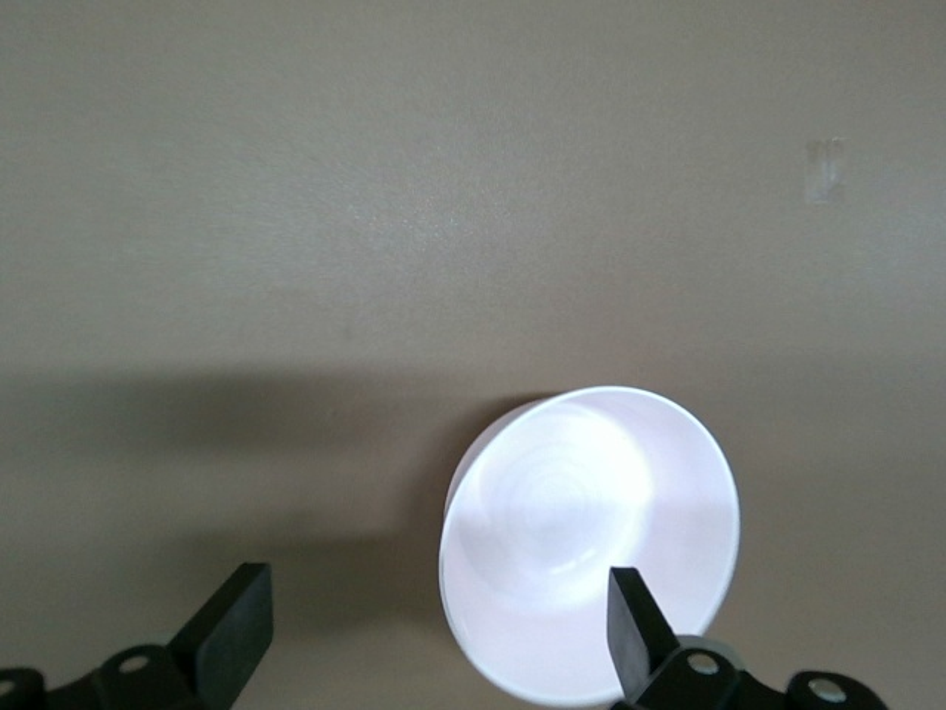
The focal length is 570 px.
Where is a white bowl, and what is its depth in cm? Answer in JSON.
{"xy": [589, 481], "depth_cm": 24.4}
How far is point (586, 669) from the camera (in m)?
0.230
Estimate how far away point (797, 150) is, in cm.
25.6
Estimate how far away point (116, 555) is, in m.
0.202
